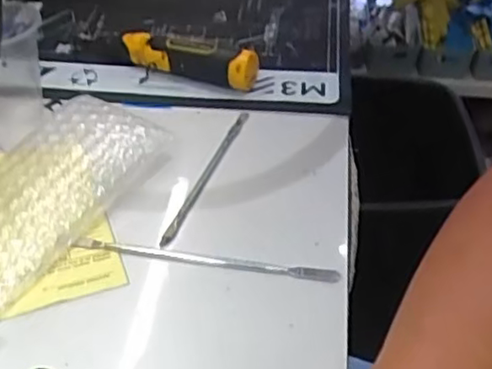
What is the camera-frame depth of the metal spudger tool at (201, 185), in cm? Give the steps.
Edge pixels: (245, 112), (162, 247)
Actual size across the line of sight ~ 10.9 cm
Size in pixels = sqrt((245 - 162)**2 + (247 - 112)**2) = 158 px
Focal length ~ 650 px
Distance = focal length * actual size / size in pixels = 650 * 10.9 / 158 = 44.8 cm
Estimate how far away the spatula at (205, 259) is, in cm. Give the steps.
Edge pixels: (76, 242), (340, 278)
Actual size across the line of sight ~ 15.8 cm
Size in pixels = sqrt((340 - 76)**2 + (278 - 242)**2) = 266 px
Distance = focal length * actual size / size in pixels = 650 * 15.8 / 266 = 38.6 cm
